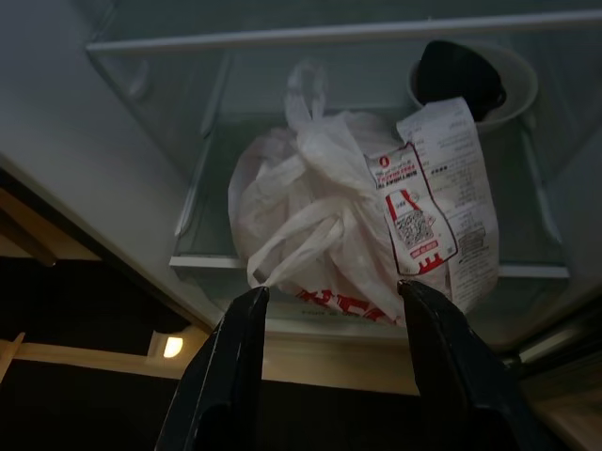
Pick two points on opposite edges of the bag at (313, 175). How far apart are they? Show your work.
Physical span ≈ 23.1 cm
Edges: (311, 62), (316, 302)
Apparent span = √((316 - 311)² + (302 - 62)²) = 240 px
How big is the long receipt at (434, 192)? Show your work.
Physical span ≈ 17.9 cm
Edges: (413, 115), (467, 308)
Apparent span = √((467 - 413)² + (308 - 115)²) = 200 px
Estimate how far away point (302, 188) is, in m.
0.29
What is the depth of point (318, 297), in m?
0.36
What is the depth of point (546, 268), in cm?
39.8
